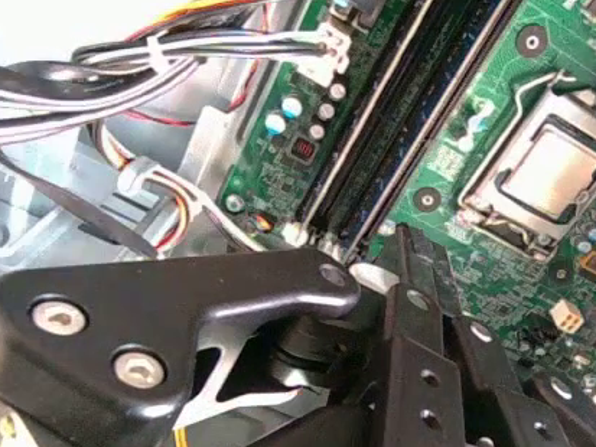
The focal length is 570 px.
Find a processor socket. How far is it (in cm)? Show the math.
Location: (560, 152)
Opposite edges: (506, 243), (592, 91)
Apparent span = sqrt((592 - 506)**2 + (243 - 91)**2) = 175 px
Real span ~ 6.5 cm
Distance = focal length * real span / apparent span = 570 * 6.5 / 175 = 21.2 cm
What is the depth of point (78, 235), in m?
0.240
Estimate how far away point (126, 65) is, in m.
0.154
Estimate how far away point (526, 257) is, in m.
0.242
